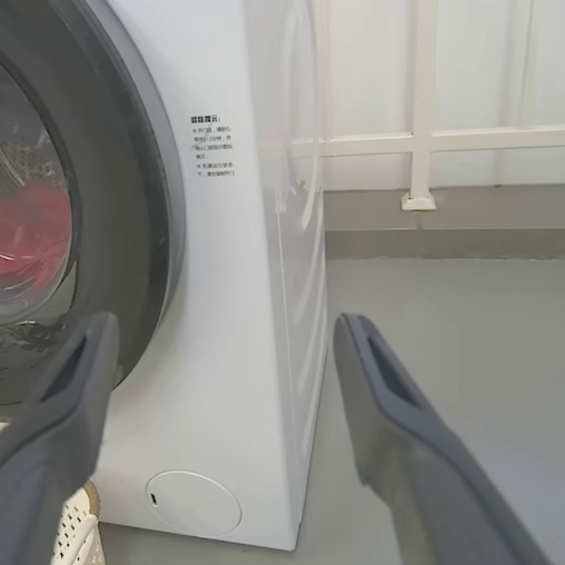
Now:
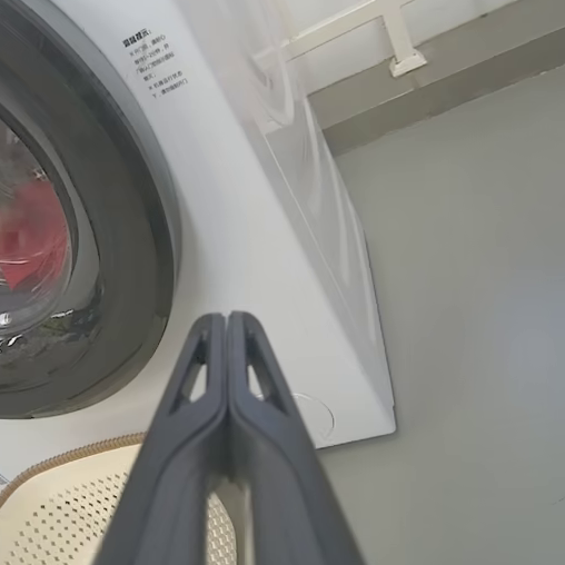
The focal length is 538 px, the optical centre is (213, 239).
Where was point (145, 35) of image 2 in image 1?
[213, 120]
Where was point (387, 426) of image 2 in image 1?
[288, 542]
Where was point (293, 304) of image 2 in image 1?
[245, 402]
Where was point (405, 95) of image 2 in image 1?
[407, 230]
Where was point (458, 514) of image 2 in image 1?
out of view
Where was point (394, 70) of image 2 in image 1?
[404, 204]
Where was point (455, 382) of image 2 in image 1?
[362, 523]
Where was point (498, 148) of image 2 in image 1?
[471, 312]
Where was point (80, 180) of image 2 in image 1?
[101, 221]
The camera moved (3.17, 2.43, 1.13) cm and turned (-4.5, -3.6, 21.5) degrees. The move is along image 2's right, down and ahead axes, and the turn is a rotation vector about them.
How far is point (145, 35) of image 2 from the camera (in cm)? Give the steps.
Same point in image 1: (213, 120)
Lens distortion: small
Without the rotation = (213, 120) rotated by (4.5, 3.6, -21.5) degrees = (194, 78)
Disparity in x = 194 - 145 = 49 px
Pixels from centre = 194 - 213 = -19 px
Depth = (focal length * move right - pixels from centre * move ahead) / disparity = (538 * 3.17 - (-19) * 1.13) / 49 = (1705.46 - (-21.47)) / 49 = 1726.93 / 49 = 35.2 cm
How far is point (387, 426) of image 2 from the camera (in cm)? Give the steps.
Same point in image 1: (288, 542)
Lens distortion: small
Without the rotation = (288, 542) rotated by (4.5, 3.6, -21.5) degrees = (415, 441)
Disparity in x = 415 - 387 = 28 px
Pixels from centre = 415 - 213 = 202 px
Depth = (focal length * move right - pixels from centre * move ahead) / disparity = (538 * 3.17 - 202 * 1.13) / 28 = (1705.46 - 228.26) / 28 = 1477.2 / 28 = 52.8 cm
